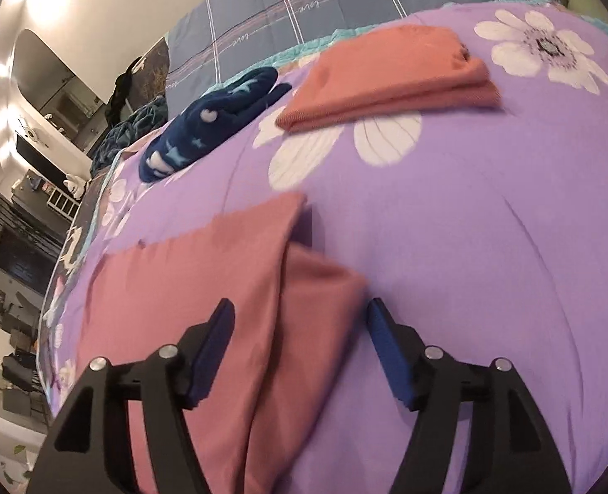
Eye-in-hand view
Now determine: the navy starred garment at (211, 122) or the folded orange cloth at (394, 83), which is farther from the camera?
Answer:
The navy starred garment
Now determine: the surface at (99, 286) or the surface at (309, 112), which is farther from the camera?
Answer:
The surface at (99, 286)
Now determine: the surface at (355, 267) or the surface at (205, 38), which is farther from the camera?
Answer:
The surface at (205, 38)
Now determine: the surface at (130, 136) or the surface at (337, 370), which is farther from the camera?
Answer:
The surface at (130, 136)
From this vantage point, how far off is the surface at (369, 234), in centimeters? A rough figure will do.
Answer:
13 cm
